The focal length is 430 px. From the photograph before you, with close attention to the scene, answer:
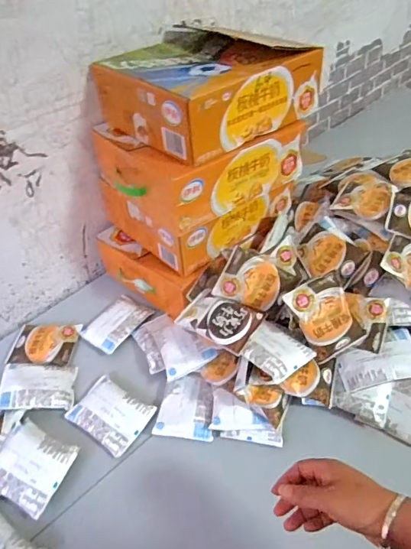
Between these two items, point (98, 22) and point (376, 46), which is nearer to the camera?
point (98, 22)

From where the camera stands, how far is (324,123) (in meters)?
1.393

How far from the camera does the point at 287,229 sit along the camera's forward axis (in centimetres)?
92.5

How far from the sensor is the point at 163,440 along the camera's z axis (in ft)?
2.318

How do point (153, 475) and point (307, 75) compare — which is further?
point (307, 75)

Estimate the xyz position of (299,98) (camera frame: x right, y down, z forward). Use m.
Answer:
(0.166, -0.312, 0.767)

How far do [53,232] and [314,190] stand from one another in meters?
0.587

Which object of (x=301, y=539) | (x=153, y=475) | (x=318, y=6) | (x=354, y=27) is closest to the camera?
(x=301, y=539)

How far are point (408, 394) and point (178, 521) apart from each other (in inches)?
16.09

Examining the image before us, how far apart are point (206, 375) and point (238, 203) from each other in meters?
0.312

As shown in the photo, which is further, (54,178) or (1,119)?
(54,178)

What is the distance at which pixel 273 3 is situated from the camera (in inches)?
39.11

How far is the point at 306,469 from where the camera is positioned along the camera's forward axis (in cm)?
48.0

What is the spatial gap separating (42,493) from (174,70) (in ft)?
2.288

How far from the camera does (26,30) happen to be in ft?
2.220

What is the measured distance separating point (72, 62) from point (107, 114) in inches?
3.94

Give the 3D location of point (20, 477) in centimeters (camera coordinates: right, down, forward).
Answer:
(-28.3, 31.0, 66.0)

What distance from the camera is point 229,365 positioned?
0.749 meters

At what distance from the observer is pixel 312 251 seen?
32.08 inches

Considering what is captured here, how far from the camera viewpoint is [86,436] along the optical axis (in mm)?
718

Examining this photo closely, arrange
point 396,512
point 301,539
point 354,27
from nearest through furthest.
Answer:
point 396,512, point 301,539, point 354,27

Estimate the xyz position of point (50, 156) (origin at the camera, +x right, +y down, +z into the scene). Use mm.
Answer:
(-286, -218, 798)

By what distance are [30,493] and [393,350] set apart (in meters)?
0.603
